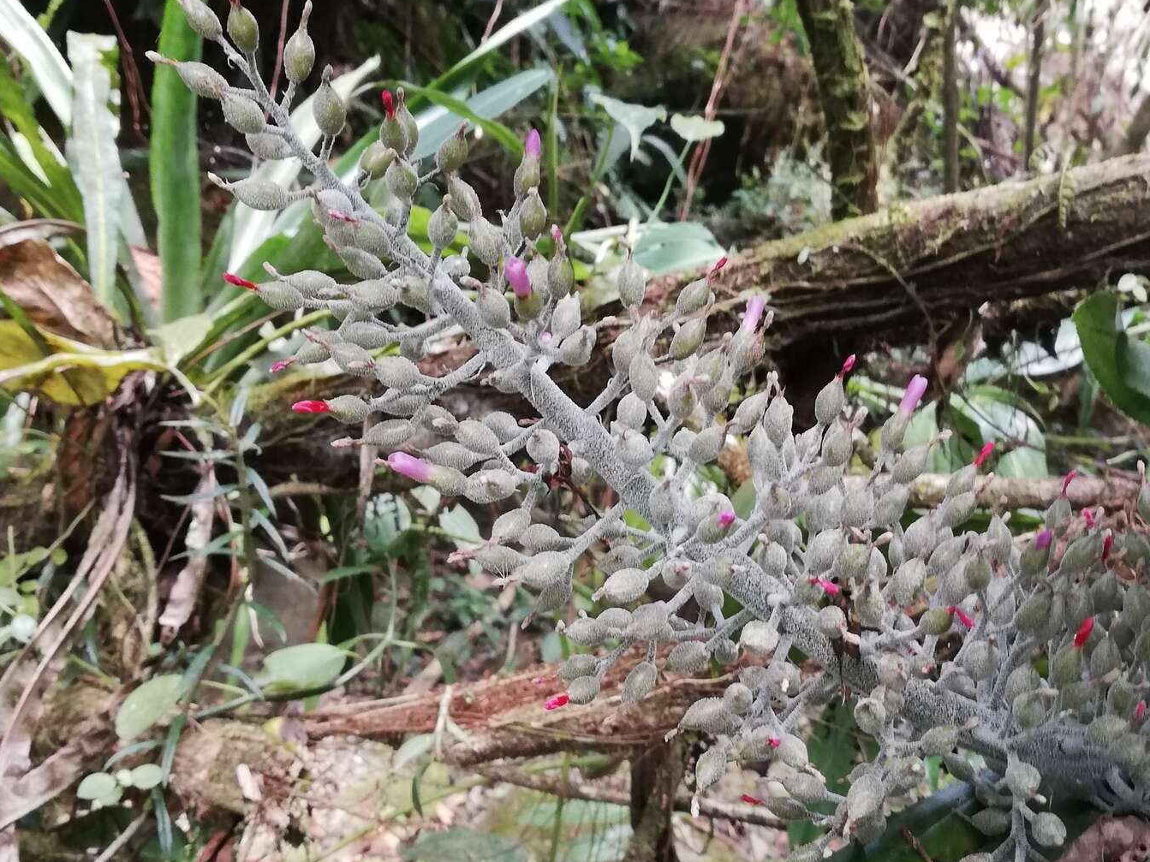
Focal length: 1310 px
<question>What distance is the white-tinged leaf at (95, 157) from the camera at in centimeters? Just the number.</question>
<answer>105.9</answer>
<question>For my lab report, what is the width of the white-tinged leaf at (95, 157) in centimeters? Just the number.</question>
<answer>4.2</answer>
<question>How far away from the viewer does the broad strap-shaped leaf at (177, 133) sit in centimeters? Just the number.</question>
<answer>109.6</answer>
